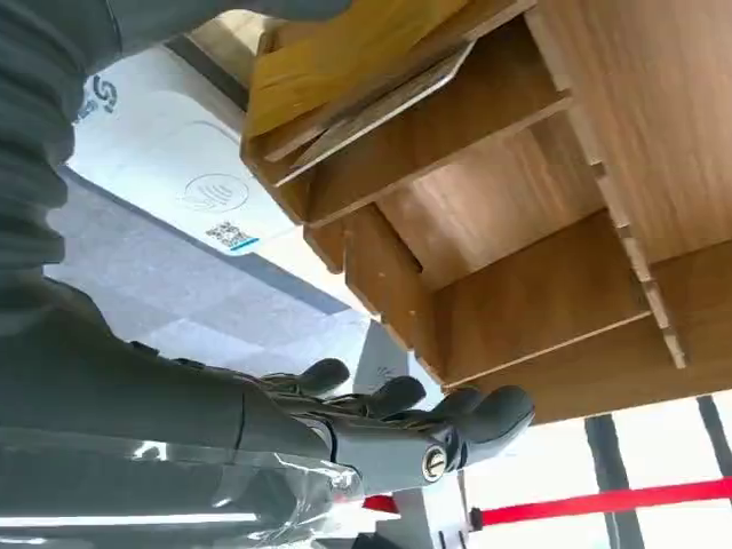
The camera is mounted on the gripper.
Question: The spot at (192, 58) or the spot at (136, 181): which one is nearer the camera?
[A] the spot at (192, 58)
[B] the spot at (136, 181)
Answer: [A] the spot at (192, 58)

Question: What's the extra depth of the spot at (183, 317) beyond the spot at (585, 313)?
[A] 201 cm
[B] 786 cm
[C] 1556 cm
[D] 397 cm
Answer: [A] 201 cm

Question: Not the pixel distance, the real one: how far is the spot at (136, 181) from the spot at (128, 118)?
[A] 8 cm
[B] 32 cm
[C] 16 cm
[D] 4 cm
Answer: [D] 4 cm

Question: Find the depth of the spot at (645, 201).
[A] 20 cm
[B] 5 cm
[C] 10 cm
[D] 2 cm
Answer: [A] 20 cm

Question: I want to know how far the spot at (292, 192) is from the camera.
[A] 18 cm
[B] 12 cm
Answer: [A] 18 cm

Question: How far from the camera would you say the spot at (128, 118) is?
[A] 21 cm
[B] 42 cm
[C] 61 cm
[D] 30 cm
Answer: [A] 21 cm

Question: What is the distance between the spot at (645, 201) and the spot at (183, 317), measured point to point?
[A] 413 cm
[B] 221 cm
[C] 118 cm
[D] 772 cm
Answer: [B] 221 cm

